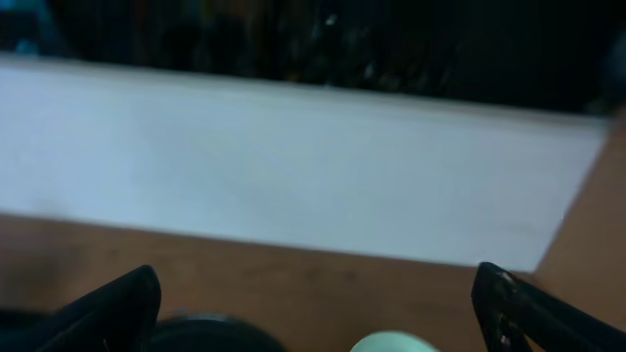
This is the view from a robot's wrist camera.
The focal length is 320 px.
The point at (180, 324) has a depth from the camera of 542mm.
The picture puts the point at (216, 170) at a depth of 690mm.
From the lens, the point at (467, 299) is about 681mm away.
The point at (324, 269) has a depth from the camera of 724mm.
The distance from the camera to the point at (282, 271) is 706mm.
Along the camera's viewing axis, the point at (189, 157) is 682mm out.
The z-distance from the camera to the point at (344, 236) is 752mm.
